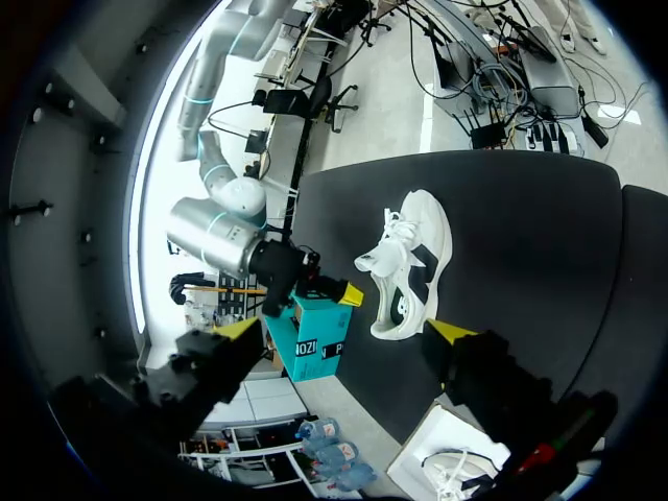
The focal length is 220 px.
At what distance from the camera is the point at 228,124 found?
256.3 cm

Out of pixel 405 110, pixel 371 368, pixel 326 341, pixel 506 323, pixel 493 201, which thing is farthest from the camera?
pixel 405 110

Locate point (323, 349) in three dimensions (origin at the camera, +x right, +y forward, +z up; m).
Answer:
(-0.047, 0.602, -0.308)

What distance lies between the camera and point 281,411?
7.671ft

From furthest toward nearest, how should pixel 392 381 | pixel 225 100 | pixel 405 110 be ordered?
pixel 225 100 → pixel 405 110 → pixel 392 381

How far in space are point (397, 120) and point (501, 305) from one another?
1.76 meters

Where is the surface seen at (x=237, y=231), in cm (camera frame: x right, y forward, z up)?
(-16.0, 32.1, 2.3)

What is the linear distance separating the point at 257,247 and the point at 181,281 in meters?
2.59

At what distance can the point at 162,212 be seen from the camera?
239.0 cm

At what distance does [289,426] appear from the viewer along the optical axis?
217.6 cm

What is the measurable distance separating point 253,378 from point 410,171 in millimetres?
3716

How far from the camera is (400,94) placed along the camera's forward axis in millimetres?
1550

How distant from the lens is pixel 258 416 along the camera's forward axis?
2111mm

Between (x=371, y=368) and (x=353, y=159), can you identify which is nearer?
(x=371, y=368)

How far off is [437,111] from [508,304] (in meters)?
1.49

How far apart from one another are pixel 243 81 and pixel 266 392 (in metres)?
4.80

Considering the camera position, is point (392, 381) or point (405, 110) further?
point (405, 110)

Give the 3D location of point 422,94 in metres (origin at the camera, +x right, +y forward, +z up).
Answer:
(0.658, 1.343, 1.192)

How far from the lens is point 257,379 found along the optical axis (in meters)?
2.94

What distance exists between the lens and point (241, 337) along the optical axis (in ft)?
0.27

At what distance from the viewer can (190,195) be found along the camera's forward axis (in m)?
2.56

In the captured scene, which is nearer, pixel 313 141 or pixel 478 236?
pixel 478 236

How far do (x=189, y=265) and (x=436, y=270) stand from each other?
3376 millimetres
